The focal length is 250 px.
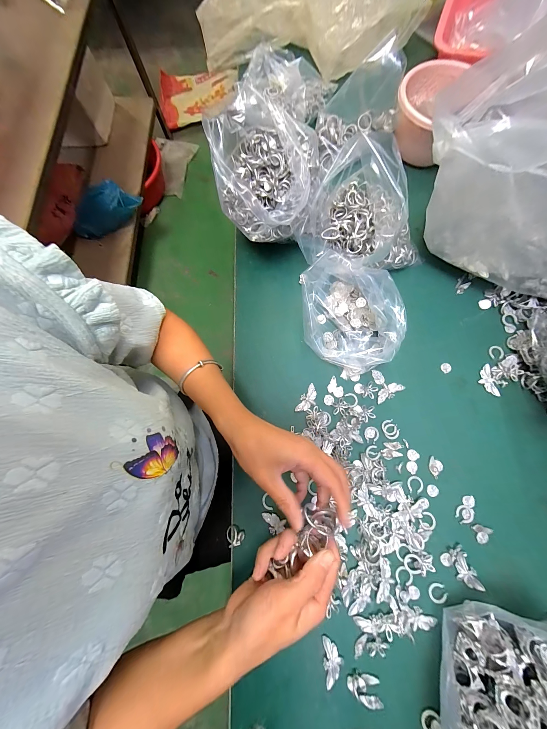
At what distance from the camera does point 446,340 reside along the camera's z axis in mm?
407

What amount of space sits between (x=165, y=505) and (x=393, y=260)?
1.412 feet

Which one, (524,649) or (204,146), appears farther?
(204,146)

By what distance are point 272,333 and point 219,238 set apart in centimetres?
109.9

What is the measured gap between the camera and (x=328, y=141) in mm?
449

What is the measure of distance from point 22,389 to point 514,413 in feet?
1.811

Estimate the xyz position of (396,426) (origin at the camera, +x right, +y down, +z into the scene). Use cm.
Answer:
(17.9, 9.0, 36.7)

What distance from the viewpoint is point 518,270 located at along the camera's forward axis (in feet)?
1.220

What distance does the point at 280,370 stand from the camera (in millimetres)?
395

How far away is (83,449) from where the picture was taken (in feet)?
0.576

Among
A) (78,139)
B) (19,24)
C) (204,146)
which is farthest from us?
(204,146)

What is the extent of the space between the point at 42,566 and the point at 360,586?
33.9 centimetres

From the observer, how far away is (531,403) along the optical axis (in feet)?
1.210

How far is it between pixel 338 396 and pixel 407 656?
1.036 feet

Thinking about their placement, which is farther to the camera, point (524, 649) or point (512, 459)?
point (512, 459)

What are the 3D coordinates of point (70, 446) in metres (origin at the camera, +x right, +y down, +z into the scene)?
(-0.137, 0.056, 0.171)

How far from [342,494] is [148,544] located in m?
0.165

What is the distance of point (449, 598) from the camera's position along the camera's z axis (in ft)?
1.035

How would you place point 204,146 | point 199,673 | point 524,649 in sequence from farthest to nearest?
1. point 204,146
2. point 524,649
3. point 199,673

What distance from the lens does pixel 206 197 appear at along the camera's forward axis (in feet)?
4.352

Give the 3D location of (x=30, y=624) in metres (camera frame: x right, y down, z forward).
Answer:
(-0.139, 0.149, 0.145)

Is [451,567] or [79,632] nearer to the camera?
[79,632]

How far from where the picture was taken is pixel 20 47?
0.883 metres
